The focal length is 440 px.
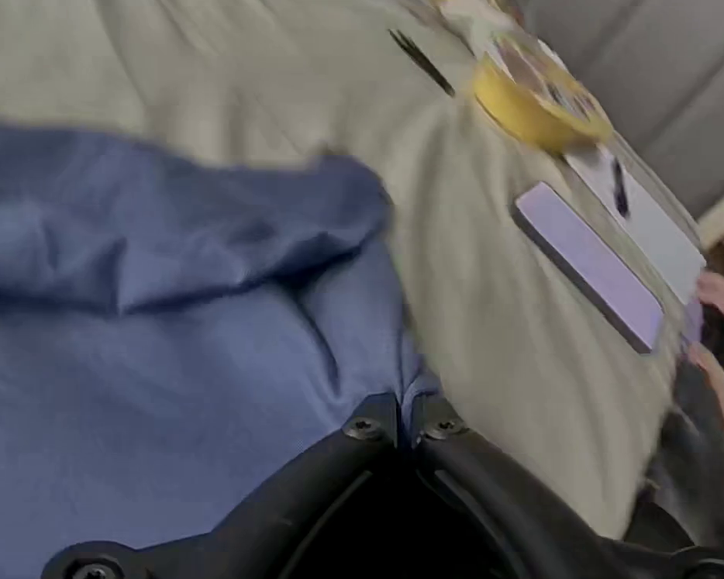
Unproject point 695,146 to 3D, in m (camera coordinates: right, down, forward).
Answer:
(0.512, -0.199, 0.521)

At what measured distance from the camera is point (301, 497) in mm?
76

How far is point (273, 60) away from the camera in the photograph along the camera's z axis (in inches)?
11.46

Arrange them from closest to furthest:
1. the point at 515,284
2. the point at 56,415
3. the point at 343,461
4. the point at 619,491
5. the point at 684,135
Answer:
the point at 343,461 → the point at 56,415 → the point at 619,491 → the point at 515,284 → the point at 684,135

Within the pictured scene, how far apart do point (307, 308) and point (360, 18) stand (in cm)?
36.8

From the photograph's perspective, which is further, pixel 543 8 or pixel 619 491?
pixel 543 8

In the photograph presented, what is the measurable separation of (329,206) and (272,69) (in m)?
0.14

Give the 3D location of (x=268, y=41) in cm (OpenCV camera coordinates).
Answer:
(-7.7, -19.0, 30.3)

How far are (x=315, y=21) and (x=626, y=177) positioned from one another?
16.84 inches

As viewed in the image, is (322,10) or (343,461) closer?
(343,461)

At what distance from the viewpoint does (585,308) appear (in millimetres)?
290

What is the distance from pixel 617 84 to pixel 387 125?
1.637ft

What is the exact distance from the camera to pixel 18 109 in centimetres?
17.2

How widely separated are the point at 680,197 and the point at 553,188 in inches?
15.46

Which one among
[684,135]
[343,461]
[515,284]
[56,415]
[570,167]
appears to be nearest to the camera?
[343,461]

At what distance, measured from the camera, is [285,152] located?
0.24m

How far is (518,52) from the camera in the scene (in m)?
0.41

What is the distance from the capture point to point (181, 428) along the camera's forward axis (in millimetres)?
137

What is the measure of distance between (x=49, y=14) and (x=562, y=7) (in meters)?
0.70

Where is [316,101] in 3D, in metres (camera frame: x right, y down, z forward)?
(-0.033, -0.128, 0.285)

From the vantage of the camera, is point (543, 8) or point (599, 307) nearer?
point (599, 307)

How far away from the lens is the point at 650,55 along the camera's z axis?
504mm

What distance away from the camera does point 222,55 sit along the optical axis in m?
0.27
